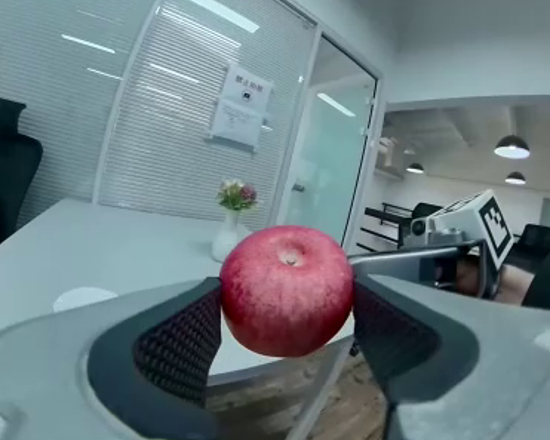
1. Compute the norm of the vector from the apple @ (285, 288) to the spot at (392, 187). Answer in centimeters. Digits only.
613.3
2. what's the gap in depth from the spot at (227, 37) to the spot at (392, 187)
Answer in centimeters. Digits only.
425.8
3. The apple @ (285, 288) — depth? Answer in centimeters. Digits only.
8.9
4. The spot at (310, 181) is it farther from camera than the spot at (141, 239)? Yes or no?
Yes
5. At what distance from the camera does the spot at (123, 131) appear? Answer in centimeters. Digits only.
100.1
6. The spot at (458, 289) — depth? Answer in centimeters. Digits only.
16.2
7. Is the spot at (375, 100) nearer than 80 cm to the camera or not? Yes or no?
No
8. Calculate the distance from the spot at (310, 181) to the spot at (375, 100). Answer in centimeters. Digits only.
118.3
